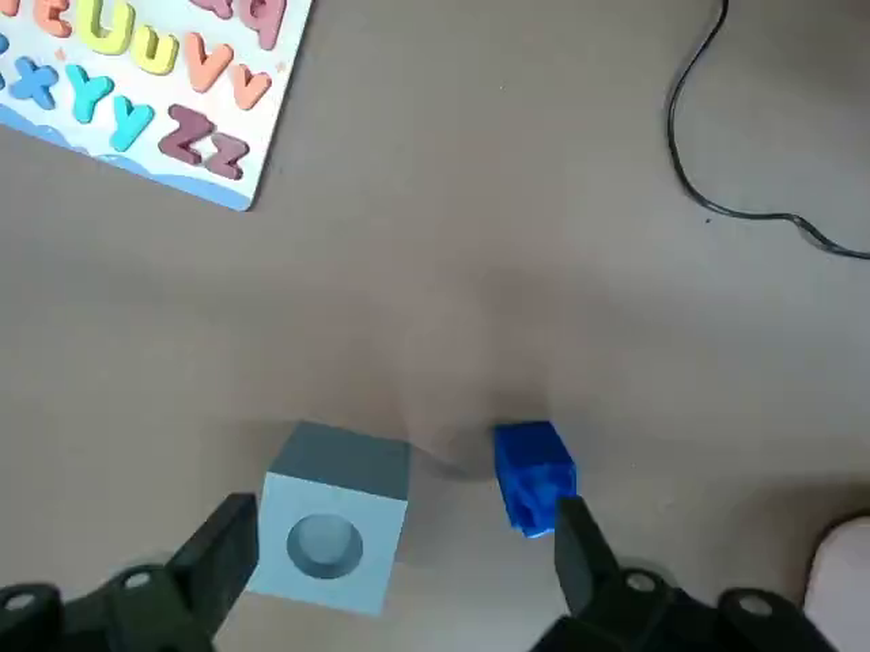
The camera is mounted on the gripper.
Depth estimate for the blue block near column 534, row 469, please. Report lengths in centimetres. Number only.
34.5
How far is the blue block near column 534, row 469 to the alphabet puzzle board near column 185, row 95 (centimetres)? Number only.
33.1
